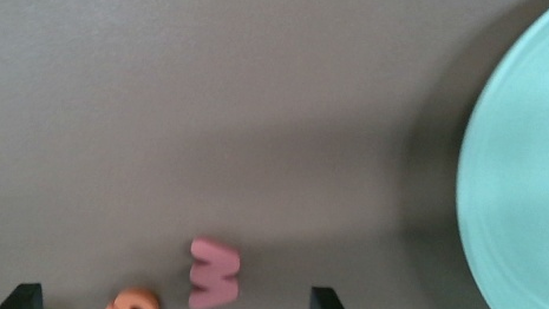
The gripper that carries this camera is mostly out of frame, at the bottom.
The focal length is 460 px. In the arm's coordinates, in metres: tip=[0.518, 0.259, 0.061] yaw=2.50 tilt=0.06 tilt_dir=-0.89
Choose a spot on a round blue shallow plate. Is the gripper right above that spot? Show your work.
Round blue shallow plate: pixel (521, 173)
Where the gripper would land: (195, 239)
Error right in the picture: about 0.155 m
Error up in the picture: about 0.033 m
Picture right, in the arm's axes = (cos(yaw), sin(yaw)) = (cos(2.50), sin(2.50)) = (-0.801, 0.598)
Picture up, in the arm's axes = (-sin(yaw), cos(yaw)) = (-0.598, -0.801)
Move = error right * picture right + error up * picture up = 0.155 * (-0.801, 0.598) + 0.033 * (-0.598, -0.801) = (-0.144, 0.066) m
Goal = tip + move = (0.518, 0.259) + (-0.144, 0.066) = (0.374, 0.325) m
Length of the move = sqrt((-0.144)^2 + 0.066^2) = 0.158 m
Lined up (within 0.02 m)? 0.158 >= 0.02, so no
